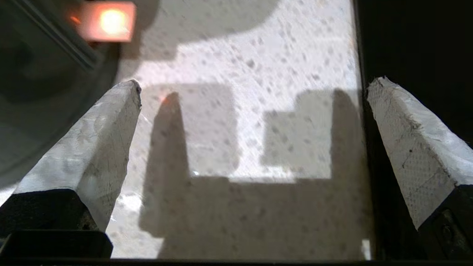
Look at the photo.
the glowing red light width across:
0.02 metres
